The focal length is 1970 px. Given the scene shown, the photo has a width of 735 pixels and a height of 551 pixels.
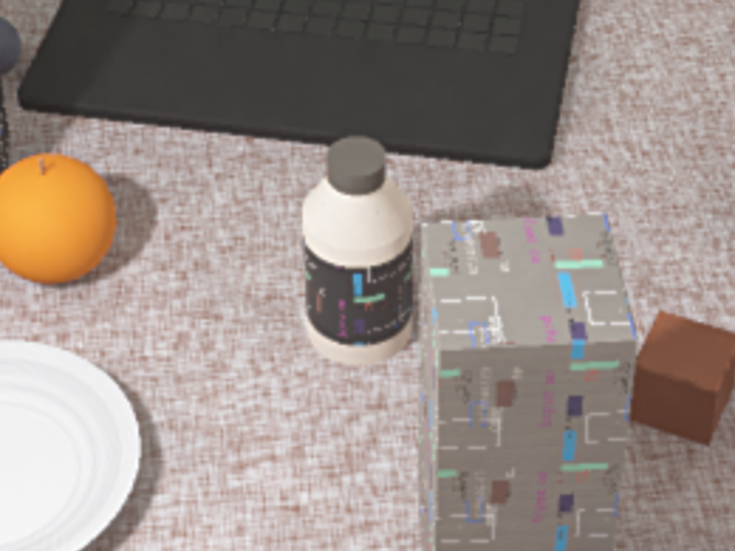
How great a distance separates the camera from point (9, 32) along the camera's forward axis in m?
1.207

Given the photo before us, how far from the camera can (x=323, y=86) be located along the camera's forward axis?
119.9 centimetres

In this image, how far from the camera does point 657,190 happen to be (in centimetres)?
114.9

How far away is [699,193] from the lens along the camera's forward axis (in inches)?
45.15

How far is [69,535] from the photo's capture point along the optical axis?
95.7 cm

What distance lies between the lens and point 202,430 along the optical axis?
1.023 meters

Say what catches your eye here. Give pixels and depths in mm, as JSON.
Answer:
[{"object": "bottle", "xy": [357, 258], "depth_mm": 998}]

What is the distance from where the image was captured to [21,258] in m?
1.060

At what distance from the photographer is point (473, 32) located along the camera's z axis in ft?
4.049
